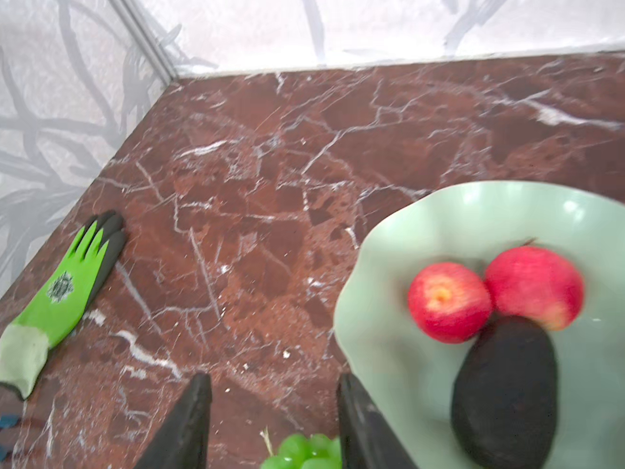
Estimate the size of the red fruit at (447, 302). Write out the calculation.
Actual size ≈ 5.6 cm
Edge pixels: (421, 329), (476, 274)
Apparent size = √((476 − 421)² + (329 − 274)²) = 78 px
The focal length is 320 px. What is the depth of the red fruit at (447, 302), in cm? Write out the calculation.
Distance from the camera = focal length × actual size ÷ apparent size = 320 × 5.6 ÷ 78 = 23.0 cm
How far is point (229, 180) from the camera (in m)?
0.474
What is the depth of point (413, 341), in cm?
26.4
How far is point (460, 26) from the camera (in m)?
0.448
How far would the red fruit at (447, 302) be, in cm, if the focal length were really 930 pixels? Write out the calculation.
Distance from the camera = focal length × actual size ÷ apparent size = 930 × 5.6 ÷ 78 = 66.8 cm
